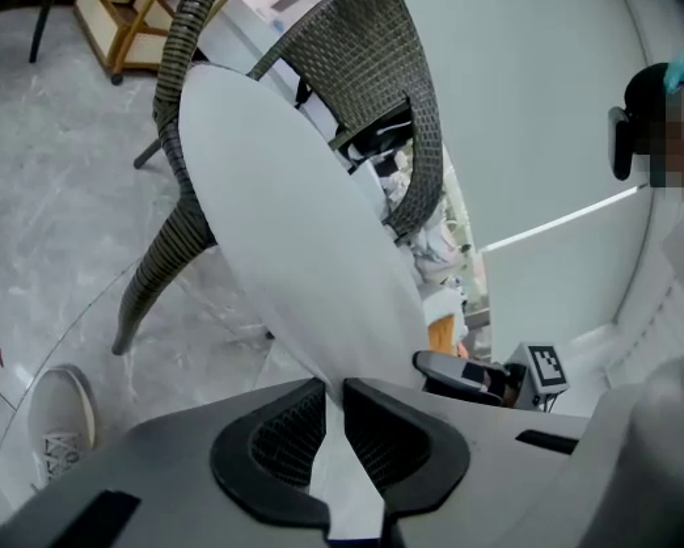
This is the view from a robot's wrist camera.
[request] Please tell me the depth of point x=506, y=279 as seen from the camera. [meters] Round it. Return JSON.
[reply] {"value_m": 1.22}
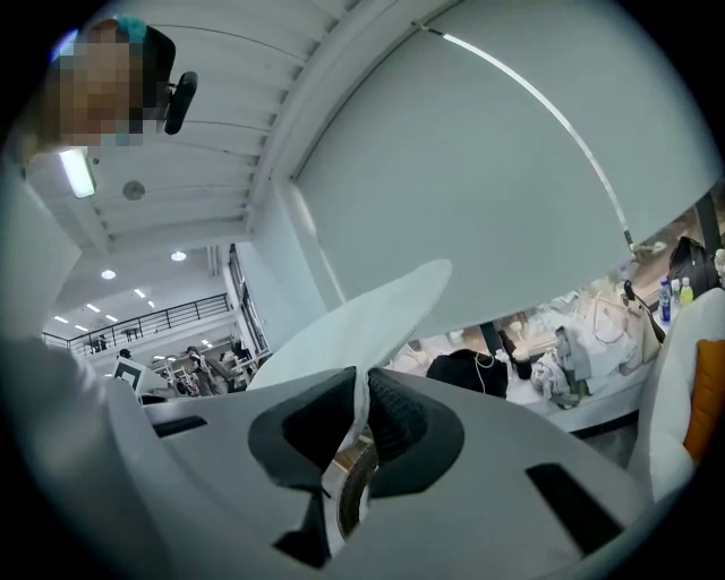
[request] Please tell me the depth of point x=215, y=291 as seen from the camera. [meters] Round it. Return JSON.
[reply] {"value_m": 5.55}
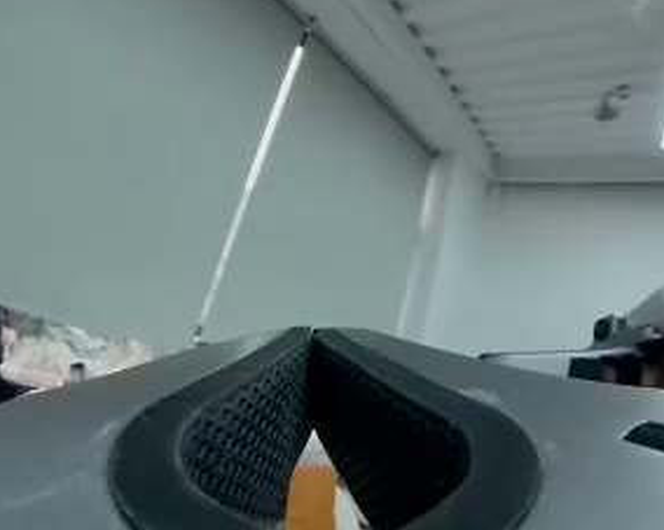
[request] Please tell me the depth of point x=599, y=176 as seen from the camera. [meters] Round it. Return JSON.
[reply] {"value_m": 2.81}
